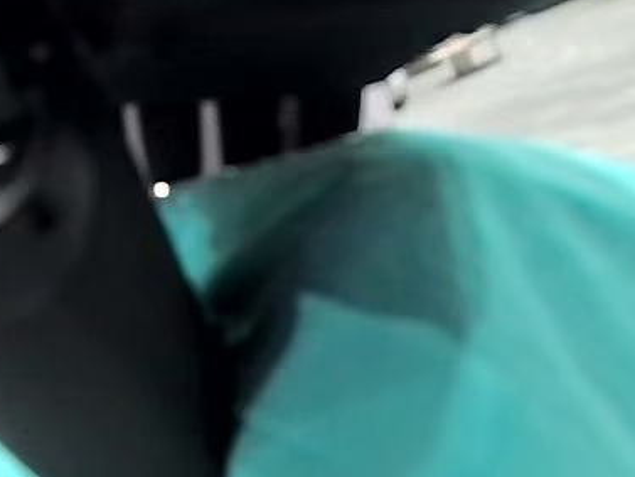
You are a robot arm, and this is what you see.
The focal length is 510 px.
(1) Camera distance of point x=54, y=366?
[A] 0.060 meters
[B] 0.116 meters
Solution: A
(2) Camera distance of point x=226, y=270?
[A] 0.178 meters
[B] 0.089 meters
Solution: B
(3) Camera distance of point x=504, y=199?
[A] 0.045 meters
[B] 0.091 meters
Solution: B
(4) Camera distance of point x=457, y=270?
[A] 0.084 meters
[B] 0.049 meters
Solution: A
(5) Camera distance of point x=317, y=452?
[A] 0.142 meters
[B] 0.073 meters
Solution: B
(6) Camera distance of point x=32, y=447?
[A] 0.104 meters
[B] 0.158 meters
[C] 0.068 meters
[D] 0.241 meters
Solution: C
